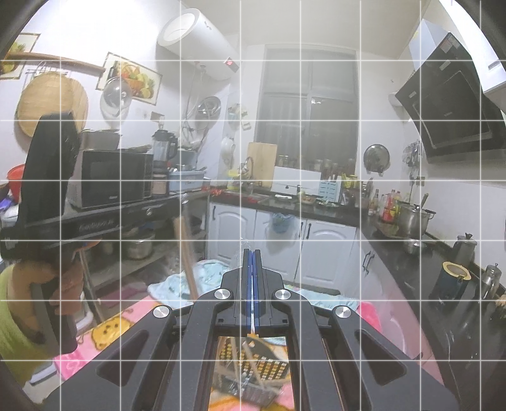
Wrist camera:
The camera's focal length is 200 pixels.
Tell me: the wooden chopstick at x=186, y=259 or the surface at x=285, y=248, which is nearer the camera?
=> wooden chopstick at x=186, y=259
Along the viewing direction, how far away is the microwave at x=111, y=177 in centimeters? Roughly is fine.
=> 75
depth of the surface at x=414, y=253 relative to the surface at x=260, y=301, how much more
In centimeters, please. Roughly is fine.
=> 59
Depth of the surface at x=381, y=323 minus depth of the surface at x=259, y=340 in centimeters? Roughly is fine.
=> 24
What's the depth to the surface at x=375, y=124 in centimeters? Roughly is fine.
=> 159
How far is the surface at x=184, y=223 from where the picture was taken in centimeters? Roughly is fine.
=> 19
